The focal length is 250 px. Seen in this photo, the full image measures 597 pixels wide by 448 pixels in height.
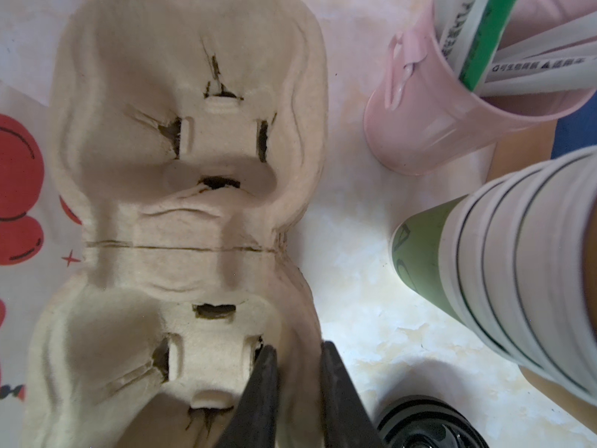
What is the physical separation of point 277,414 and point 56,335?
0.261 feet

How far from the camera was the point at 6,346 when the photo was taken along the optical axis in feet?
0.378

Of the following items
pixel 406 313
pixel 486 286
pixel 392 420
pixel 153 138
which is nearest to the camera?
pixel 486 286

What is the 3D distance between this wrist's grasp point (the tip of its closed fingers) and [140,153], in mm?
111

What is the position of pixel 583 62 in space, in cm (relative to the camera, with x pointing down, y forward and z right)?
(-5.7, 9.3, 10.9)

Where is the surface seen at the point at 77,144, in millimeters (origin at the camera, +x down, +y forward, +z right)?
(-28, 94, -84)

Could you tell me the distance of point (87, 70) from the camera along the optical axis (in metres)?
0.097

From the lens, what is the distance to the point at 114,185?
10.1 centimetres

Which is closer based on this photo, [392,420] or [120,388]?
[120,388]

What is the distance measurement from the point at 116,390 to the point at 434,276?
0.519 ft

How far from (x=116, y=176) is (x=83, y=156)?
12 millimetres

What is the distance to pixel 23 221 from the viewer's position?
11.6 centimetres

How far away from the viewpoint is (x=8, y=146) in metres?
0.109

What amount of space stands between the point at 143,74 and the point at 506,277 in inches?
6.89

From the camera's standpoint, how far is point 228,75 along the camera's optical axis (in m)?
0.140

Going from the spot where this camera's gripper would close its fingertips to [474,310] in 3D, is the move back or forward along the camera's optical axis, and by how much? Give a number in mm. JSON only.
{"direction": "forward", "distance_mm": 18}

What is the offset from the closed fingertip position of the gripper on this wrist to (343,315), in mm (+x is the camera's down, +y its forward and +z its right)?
(27, 127, 39)

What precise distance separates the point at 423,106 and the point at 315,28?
0.082 metres

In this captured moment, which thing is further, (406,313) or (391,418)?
(406,313)

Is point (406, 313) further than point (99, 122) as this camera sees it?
Yes

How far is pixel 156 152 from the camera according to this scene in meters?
0.126

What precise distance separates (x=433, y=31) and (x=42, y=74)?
1.058ft

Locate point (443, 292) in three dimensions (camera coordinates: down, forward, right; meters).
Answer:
(0.034, 0.137, 0.079)

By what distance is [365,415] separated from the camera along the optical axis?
0.064 m

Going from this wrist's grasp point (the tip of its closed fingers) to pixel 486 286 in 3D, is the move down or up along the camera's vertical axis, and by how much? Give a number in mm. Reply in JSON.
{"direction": "up", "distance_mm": 24}

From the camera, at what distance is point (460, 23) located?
10.3cm

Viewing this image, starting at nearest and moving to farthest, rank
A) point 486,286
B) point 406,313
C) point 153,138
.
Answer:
1. point 486,286
2. point 153,138
3. point 406,313
